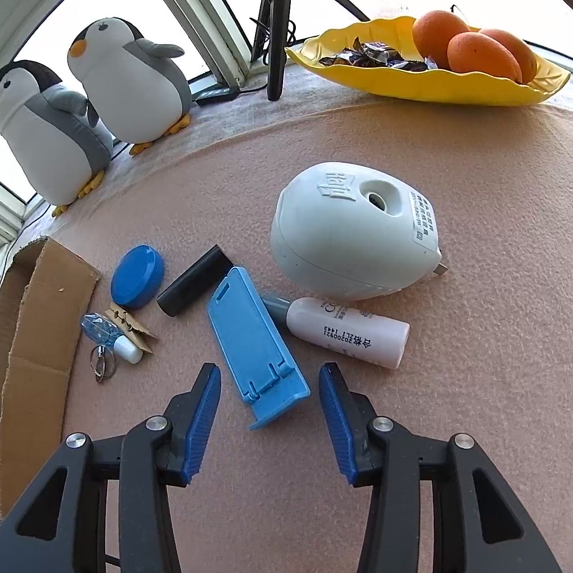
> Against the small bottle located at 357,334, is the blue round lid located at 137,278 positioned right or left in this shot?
Left
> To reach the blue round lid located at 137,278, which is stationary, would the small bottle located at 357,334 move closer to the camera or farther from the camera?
Farther
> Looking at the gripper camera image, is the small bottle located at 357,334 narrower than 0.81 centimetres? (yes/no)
No
